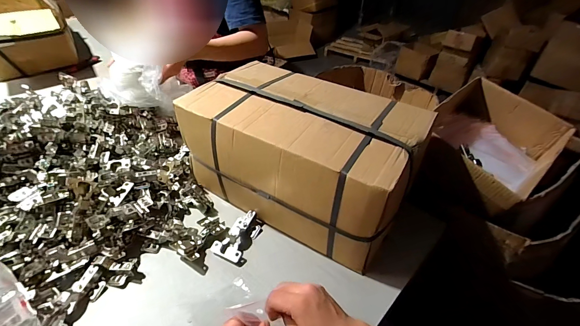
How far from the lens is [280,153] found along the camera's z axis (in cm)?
48.5

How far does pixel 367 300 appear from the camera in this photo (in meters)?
0.510

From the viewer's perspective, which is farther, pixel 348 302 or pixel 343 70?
pixel 343 70

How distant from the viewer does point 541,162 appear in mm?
757

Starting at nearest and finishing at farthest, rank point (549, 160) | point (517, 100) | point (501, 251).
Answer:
point (501, 251), point (549, 160), point (517, 100)

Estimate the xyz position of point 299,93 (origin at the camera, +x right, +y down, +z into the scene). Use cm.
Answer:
(2.0, -14.3, 60.6)

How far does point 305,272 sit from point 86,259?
39.1cm

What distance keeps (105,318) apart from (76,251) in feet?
0.432

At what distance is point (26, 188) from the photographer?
0.584 m

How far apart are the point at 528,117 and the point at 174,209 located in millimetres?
933

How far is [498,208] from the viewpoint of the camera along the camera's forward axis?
60.6cm

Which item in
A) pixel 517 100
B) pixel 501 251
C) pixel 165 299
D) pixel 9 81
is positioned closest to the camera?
pixel 165 299

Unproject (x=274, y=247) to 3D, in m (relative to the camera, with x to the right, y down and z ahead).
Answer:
(-0.031, 0.167, 0.581)

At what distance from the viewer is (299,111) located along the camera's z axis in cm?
55.3

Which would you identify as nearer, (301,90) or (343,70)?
(301,90)

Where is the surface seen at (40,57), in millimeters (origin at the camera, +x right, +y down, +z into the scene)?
(-917, -389, 1091)

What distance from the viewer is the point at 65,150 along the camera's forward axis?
2.185ft

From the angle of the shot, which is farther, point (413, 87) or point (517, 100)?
point (413, 87)

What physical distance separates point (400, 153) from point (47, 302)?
0.621 metres

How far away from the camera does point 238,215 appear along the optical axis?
2.091 feet

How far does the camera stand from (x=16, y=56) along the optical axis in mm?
1052

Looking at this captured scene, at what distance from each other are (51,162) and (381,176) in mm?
697

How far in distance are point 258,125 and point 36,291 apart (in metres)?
0.464
